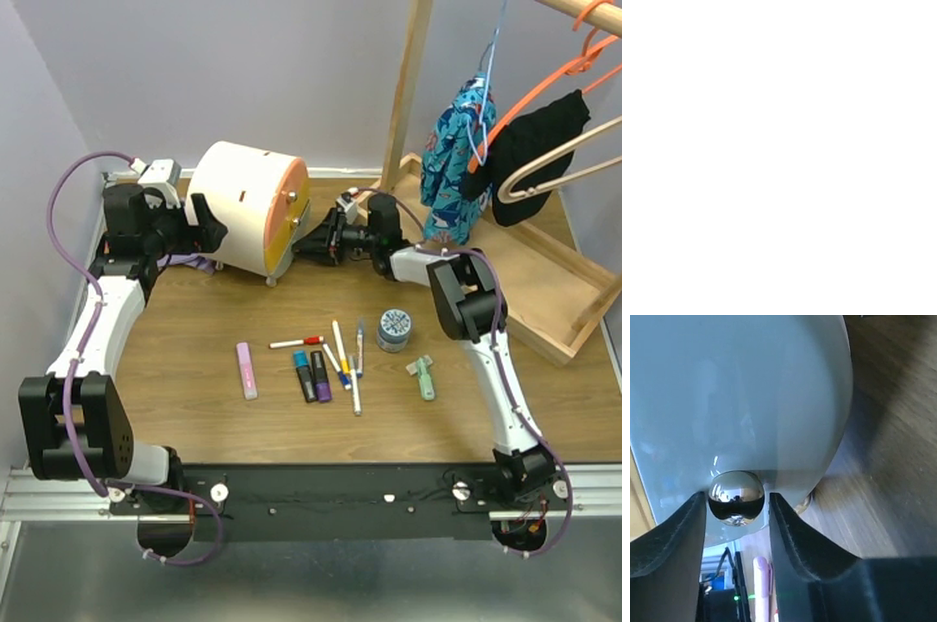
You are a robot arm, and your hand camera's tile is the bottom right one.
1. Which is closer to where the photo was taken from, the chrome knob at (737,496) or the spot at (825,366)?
The spot at (825,366).
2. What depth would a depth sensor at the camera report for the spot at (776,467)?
13.8cm.
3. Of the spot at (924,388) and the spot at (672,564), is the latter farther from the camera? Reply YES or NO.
NO.
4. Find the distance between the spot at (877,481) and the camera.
14.7cm.
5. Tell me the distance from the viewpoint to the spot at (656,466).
12.5cm.
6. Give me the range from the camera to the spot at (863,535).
16.2cm.
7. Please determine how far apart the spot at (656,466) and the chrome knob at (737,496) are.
3.3cm.
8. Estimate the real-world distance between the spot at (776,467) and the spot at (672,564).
6.6cm.
